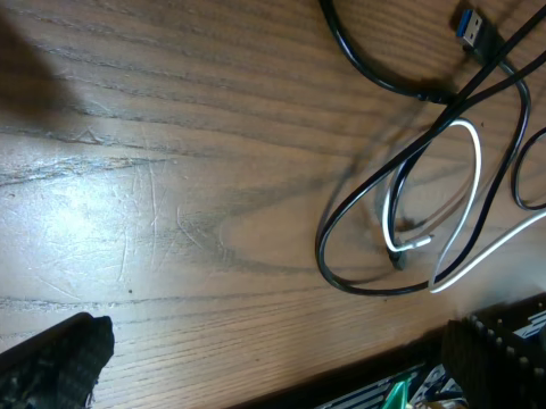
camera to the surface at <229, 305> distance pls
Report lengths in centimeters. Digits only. 20
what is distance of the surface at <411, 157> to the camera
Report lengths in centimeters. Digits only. 20
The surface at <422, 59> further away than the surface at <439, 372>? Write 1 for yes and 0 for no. 0
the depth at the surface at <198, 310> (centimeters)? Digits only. 19
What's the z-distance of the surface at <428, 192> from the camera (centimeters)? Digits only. 23
